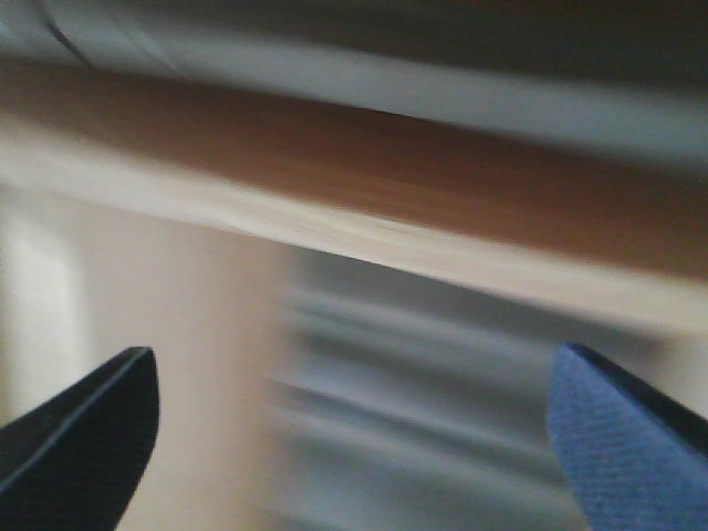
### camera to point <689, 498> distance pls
0.071 metres.

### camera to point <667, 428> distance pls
0.078 metres.

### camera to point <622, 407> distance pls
0.088 metres.

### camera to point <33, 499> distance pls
0.070 metres.

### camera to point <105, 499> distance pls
0.091 metres.

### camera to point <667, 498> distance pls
0.075 metres.

